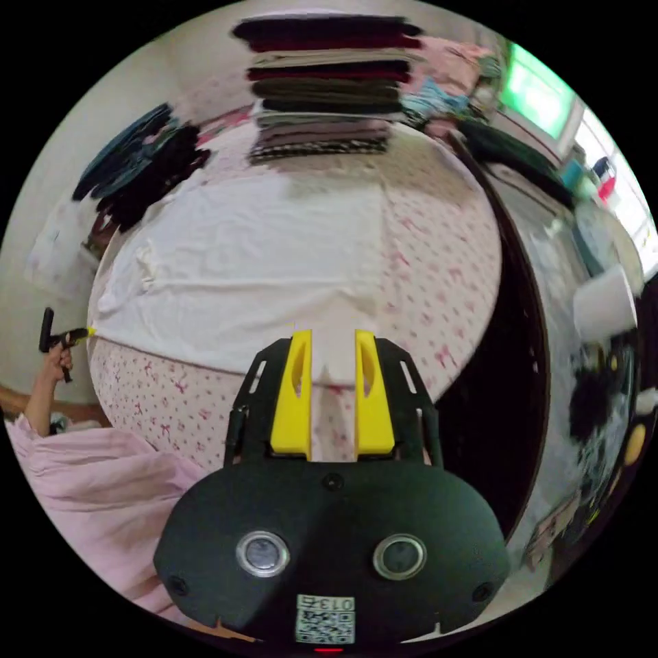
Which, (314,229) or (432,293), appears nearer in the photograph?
(432,293)

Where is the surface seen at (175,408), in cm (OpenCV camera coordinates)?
(-26.8, 13.3, 25.9)

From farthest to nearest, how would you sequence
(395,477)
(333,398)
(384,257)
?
(384,257), (333,398), (395,477)

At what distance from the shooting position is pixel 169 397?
0.870 feet

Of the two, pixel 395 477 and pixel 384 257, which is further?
pixel 384 257

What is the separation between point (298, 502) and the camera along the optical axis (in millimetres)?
39

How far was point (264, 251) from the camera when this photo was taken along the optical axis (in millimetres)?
318

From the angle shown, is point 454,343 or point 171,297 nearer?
point 454,343

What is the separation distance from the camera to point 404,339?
25.6cm

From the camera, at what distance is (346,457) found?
0.733ft

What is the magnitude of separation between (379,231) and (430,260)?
10.3 centimetres

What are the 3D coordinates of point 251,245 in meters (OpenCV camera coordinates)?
(-0.147, -0.166, 0.327)

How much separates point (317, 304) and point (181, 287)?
0.289 meters

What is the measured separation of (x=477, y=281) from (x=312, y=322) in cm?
29.2

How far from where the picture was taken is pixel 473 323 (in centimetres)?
25.2

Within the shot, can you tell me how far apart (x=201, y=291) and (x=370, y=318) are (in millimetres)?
306

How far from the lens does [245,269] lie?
311 mm

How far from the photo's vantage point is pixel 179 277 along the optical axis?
328 millimetres

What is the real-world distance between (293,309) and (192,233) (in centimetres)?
35.9

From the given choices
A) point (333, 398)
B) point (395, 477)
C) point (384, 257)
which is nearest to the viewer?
point (395, 477)

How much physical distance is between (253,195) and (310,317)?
0.361 meters

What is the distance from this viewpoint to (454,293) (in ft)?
0.876

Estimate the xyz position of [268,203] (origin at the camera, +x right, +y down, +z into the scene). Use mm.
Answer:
(-133, -283, 358)
